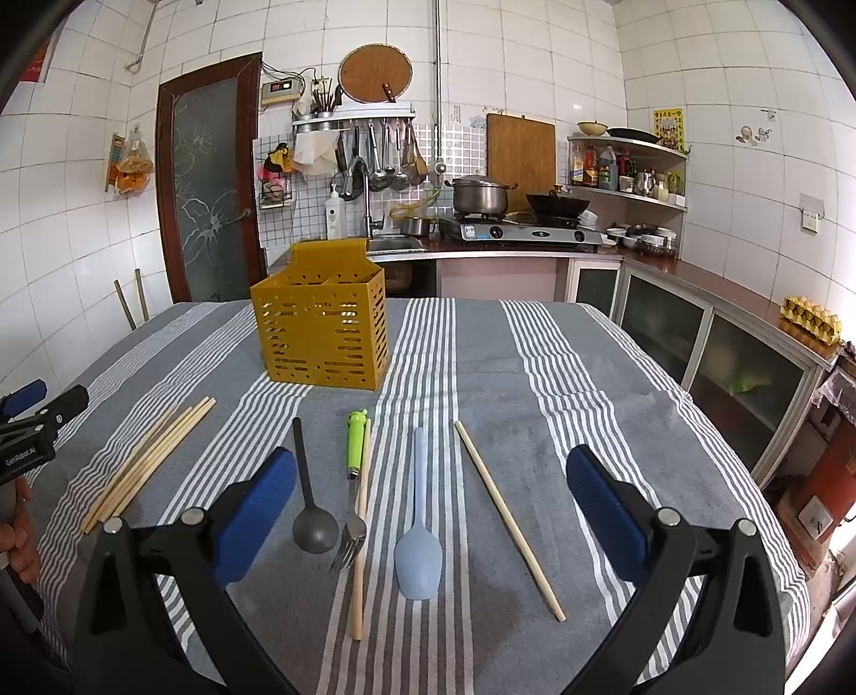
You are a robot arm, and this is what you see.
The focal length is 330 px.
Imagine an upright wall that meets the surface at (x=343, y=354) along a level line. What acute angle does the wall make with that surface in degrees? 1
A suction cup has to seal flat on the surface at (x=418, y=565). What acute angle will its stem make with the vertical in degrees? 7
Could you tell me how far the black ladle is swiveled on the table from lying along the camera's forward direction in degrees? 28
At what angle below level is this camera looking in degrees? 27
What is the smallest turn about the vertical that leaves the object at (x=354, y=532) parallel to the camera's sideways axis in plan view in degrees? 86
